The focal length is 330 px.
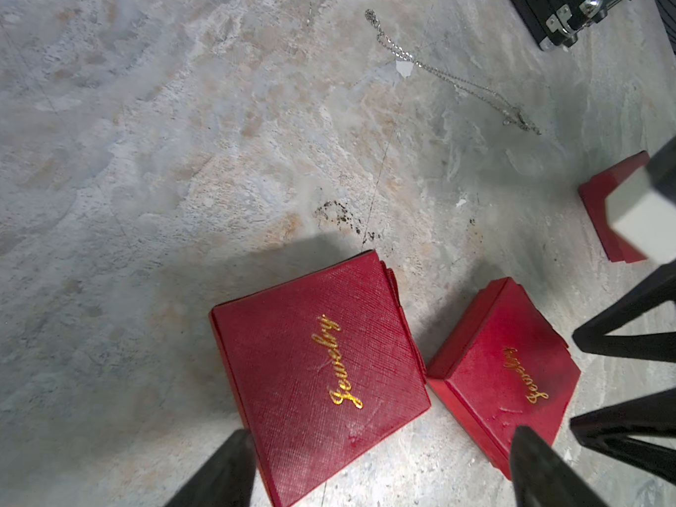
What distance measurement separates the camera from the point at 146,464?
0.163 m

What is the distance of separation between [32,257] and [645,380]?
0.459 metres

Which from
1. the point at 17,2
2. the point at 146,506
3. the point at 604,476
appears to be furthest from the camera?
the point at 604,476

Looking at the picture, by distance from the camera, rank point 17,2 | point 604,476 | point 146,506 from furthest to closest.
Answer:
point 604,476 > point 17,2 > point 146,506

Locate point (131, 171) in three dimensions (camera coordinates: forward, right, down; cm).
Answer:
(18.7, -10.4, -4.0)

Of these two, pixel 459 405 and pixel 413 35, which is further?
pixel 413 35

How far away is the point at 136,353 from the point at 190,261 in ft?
0.151

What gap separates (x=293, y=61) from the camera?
0.232m

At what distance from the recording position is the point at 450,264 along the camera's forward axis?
0.238m

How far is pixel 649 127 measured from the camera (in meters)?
0.391

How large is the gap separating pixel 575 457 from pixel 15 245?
0.366 metres

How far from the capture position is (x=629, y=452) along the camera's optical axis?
0.156 meters

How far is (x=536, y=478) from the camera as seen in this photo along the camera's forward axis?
7.3 cm

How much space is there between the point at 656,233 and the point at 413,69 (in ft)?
0.694

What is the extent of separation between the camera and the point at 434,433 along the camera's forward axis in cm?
20.7

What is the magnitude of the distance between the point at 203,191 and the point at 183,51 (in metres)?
0.082

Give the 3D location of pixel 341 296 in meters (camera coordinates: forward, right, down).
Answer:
(0.169, 0.003, 0.020)

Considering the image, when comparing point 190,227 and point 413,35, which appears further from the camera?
point 413,35

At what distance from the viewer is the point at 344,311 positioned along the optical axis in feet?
0.551

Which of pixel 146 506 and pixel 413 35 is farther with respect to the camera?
pixel 413 35

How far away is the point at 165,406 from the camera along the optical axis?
0.169 meters

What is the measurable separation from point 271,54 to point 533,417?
0.277m

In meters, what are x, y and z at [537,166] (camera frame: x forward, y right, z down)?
(0.295, 0.192, -0.078)
